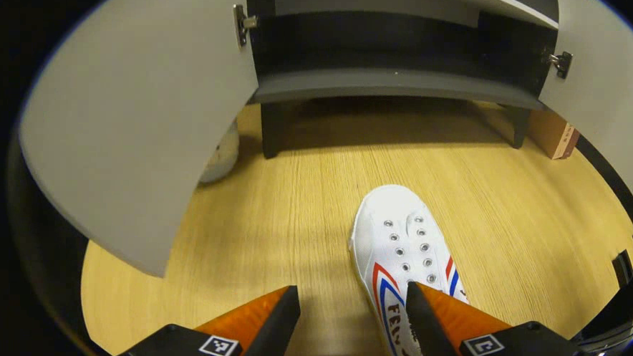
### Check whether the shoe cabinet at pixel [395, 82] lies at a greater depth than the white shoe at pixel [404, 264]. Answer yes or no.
Yes

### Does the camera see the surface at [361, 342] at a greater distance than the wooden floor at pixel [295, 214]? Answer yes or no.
No

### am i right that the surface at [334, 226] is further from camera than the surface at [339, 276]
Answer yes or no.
Yes

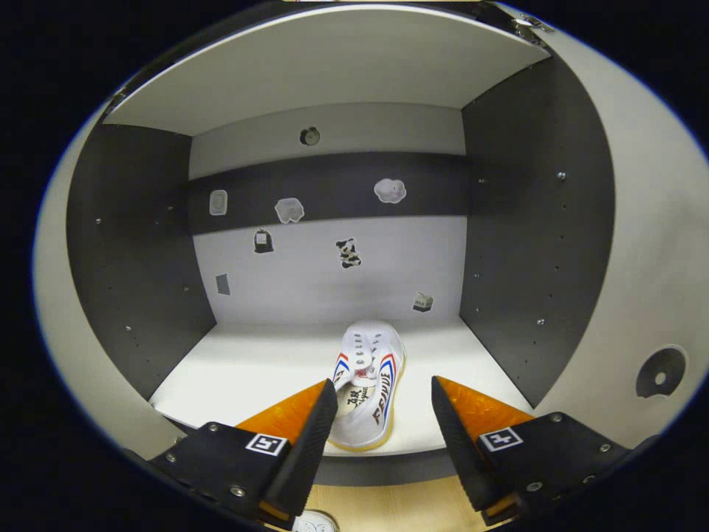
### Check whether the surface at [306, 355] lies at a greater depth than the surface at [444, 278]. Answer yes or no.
No

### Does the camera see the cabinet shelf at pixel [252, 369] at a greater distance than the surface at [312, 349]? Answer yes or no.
No

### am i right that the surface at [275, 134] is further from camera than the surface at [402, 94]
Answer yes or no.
Yes

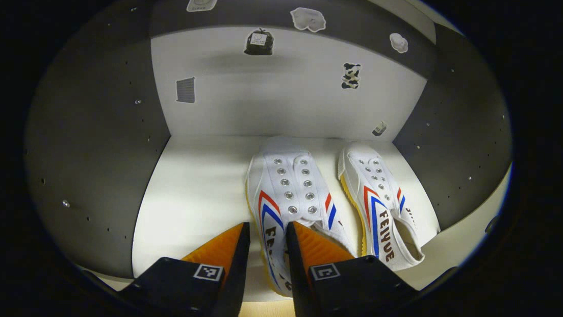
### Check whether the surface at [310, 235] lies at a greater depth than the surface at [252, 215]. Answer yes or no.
No

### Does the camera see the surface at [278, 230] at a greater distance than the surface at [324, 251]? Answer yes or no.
Yes

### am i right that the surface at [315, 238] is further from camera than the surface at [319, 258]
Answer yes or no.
Yes

